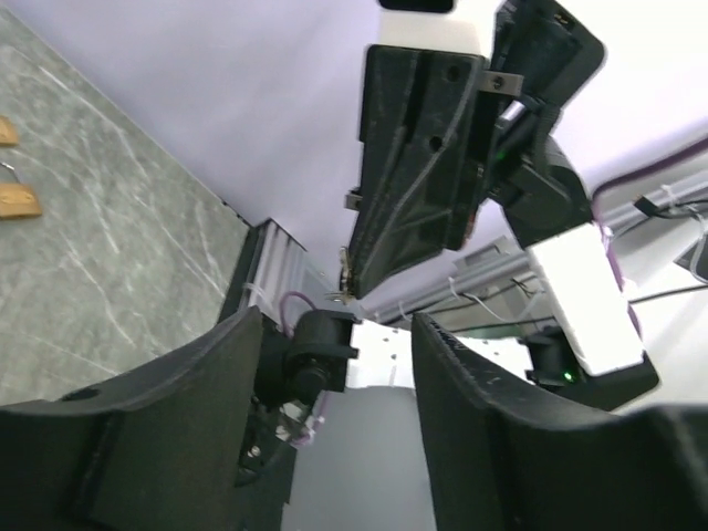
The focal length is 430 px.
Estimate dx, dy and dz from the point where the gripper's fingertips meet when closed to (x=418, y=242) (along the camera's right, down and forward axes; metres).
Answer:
(0.042, -0.032, 0.087)

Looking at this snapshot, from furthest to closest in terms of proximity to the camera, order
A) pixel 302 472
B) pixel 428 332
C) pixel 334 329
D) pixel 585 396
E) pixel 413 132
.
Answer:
pixel 302 472, pixel 334 329, pixel 585 396, pixel 413 132, pixel 428 332

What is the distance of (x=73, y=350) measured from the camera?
379 mm

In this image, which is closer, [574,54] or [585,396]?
[574,54]

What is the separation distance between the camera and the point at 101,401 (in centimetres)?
7.0

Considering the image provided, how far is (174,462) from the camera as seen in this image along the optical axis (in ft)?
0.26

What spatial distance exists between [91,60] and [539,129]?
54.7 centimetres

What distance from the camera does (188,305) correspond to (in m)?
0.51

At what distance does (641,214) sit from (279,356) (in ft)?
1.79

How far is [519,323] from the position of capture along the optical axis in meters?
0.63

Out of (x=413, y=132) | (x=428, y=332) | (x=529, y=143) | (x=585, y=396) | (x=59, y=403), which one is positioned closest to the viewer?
(x=59, y=403)

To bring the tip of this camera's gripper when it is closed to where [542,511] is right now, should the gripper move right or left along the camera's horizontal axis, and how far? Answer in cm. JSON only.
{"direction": "right", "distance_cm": 3.0}

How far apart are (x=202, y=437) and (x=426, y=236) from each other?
17.2 cm

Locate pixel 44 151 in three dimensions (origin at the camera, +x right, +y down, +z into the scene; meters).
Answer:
(-0.314, -0.120, 0.436)

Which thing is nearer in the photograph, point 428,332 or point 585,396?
point 428,332

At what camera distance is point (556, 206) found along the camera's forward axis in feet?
0.99

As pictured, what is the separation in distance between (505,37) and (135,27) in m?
0.47

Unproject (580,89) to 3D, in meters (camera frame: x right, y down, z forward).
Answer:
(0.141, -0.111, 0.266)

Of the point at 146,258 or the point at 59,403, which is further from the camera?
the point at 146,258

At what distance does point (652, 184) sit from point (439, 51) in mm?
636

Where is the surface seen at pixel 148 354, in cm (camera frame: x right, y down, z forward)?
(-20.7, 8.8, 43.8)

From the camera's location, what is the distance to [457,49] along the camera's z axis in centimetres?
20.5

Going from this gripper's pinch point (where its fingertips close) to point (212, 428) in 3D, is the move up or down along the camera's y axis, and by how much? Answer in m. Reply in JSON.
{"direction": "down", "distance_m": 0.019}

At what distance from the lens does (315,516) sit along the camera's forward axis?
0.53 m

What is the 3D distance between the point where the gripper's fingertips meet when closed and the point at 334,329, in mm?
326

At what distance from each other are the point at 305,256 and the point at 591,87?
0.50 metres

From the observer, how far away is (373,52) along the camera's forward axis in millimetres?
209
